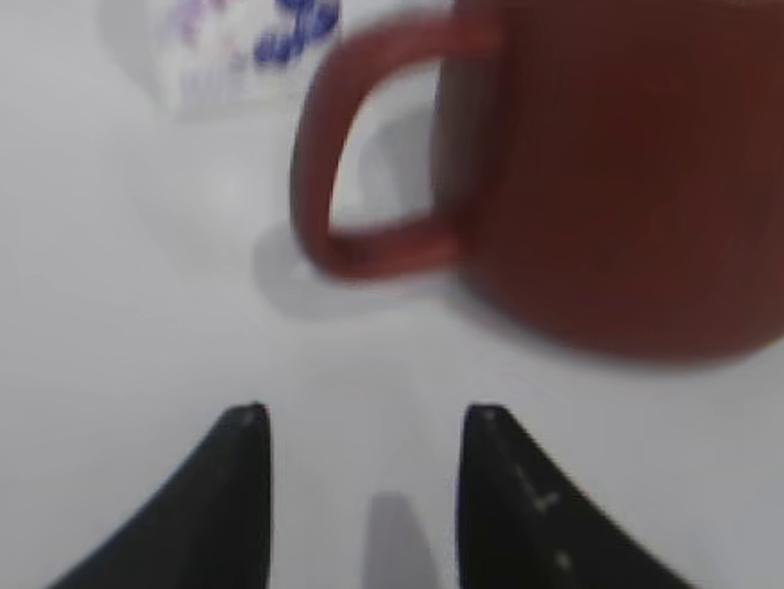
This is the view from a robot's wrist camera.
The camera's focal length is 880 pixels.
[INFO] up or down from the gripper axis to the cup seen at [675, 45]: up
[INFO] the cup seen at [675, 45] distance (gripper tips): 78 mm
